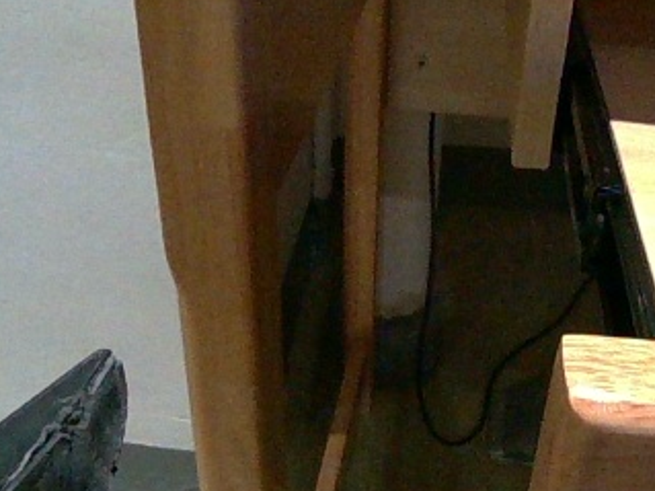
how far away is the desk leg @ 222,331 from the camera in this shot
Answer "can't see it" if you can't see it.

36.7 cm.

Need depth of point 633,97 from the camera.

27.4 cm.

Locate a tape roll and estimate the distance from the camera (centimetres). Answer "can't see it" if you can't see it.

can't see it

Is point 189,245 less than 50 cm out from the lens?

Yes.

